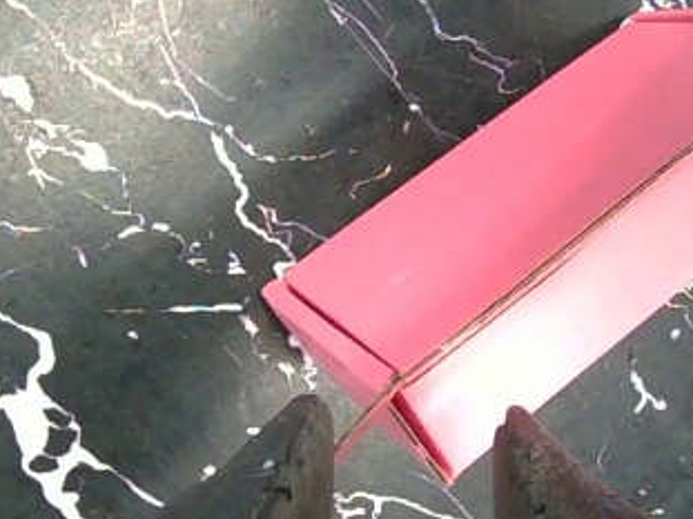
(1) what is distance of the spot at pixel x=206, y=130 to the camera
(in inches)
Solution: 9.4
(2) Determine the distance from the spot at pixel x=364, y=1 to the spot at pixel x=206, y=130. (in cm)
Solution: 5.1
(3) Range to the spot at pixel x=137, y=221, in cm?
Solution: 23.5
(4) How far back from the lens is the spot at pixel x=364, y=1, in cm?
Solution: 24.5
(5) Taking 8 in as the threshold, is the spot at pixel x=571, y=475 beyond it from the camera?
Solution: No.
